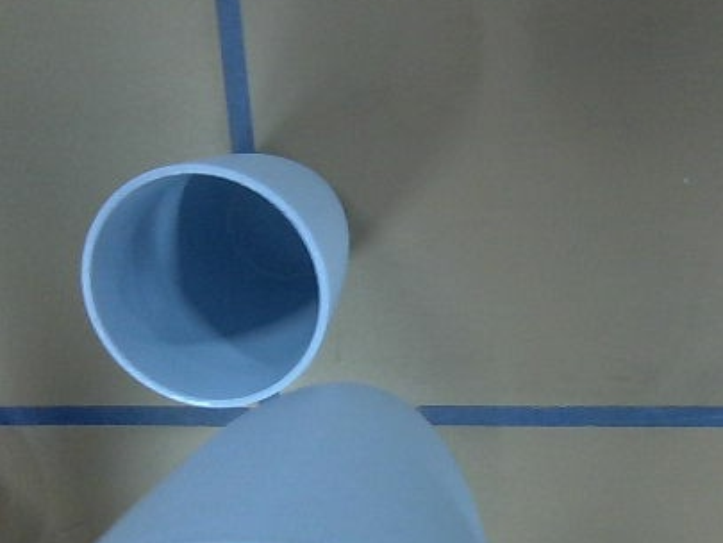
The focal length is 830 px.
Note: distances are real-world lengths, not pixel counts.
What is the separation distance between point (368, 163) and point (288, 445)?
0.20 m

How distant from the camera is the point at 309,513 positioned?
0.413 feet

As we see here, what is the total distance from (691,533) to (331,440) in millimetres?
268

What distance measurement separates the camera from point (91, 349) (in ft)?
1.27

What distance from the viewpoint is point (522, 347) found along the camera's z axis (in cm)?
35.1

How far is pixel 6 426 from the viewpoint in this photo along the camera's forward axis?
0.41 meters

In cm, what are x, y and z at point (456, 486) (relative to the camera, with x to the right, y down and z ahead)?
(2.1, 4.7, 17.7)

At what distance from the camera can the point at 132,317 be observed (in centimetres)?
28.1

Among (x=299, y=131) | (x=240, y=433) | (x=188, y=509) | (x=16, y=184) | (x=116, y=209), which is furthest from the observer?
(x=16, y=184)

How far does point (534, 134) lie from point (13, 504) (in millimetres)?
306

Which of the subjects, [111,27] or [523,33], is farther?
[111,27]

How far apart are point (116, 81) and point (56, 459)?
0.18 metres

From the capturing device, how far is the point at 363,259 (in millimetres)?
353

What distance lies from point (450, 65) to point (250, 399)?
0.504 ft

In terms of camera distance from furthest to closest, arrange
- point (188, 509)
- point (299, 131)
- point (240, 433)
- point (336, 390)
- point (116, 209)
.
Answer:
1. point (299, 131)
2. point (116, 209)
3. point (336, 390)
4. point (240, 433)
5. point (188, 509)

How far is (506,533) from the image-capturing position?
14.78 inches

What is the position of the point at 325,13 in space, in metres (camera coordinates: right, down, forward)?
(-0.013, -0.099, 0.331)

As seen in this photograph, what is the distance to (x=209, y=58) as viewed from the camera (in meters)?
0.34

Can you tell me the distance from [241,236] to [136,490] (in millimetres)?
140

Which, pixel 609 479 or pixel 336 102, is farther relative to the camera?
pixel 609 479

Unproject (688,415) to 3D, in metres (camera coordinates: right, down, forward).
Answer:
(0.142, 0.062, 0.347)

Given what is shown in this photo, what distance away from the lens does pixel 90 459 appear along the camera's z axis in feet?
1.32

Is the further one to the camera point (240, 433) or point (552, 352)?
point (552, 352)
